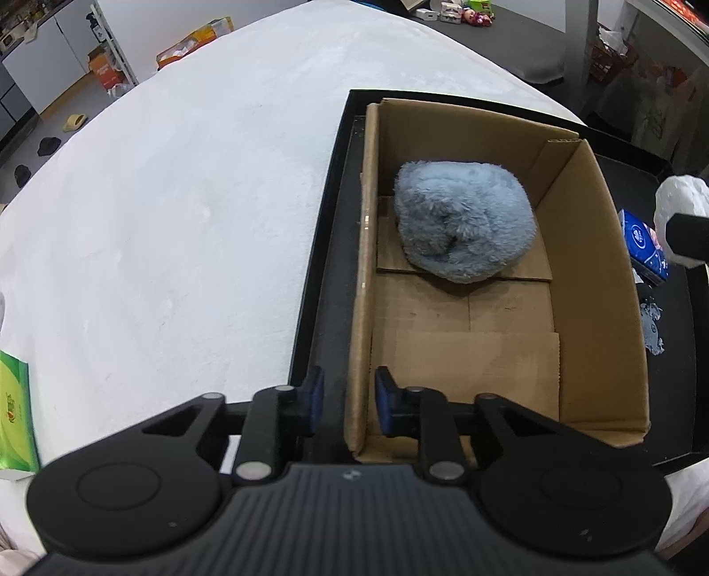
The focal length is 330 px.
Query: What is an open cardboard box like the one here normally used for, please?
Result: Storing or shipping things
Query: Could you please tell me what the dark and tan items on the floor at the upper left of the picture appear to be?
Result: Slippers or shoes
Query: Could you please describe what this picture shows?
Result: A black gripper reaches toward an open cardboard box holding a fluffy blue-grey bundle, set in a black tray on a white-covered table.
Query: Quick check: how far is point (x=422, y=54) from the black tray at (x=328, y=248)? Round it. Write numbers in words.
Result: Thirty-four centimetres.
